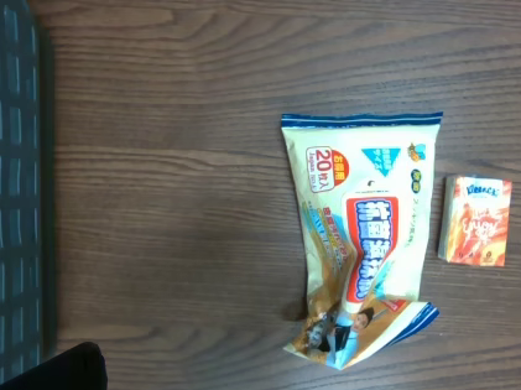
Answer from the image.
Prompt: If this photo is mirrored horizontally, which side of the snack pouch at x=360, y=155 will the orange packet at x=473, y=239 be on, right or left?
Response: left

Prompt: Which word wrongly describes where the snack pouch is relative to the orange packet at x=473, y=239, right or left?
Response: right

